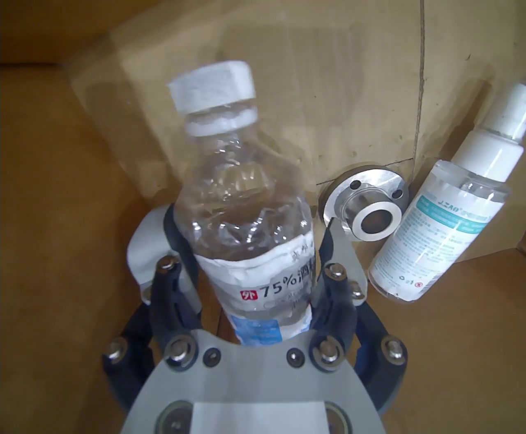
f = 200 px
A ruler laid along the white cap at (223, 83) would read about 31 mm.
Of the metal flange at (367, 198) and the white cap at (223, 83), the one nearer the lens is the white cap.
